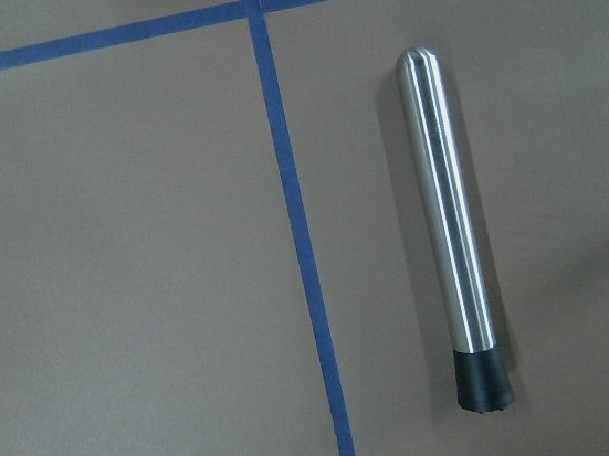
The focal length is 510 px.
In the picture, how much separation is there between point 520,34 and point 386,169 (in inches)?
4.24

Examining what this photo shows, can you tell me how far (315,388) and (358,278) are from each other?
0.237 feet

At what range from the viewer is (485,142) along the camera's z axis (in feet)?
0.98

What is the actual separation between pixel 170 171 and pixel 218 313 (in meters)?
0.09

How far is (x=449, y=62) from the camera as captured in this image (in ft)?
0.97

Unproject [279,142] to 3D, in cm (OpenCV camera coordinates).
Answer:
(-1.5, -5.0, 29.9)

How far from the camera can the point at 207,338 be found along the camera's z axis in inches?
12.19

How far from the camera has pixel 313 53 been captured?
294 millimetres

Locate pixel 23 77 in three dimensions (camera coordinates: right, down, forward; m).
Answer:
(-0.161, -0.086, 0.295)

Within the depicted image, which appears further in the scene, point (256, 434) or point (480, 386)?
point (256, 434)

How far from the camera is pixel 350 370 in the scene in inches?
12.28

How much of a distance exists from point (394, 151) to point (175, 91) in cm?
13.1

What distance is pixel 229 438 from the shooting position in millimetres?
316

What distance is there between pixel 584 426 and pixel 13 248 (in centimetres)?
36.2

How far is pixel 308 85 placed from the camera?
0.30 metres

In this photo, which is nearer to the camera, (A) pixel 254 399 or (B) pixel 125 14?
(B) pixel 125 14

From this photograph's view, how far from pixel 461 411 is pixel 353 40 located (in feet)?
0.76

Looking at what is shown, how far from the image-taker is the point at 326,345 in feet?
1.02

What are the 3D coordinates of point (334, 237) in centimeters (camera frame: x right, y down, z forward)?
(1.8, 0.6, 30.4)

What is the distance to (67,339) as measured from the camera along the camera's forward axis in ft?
1.01
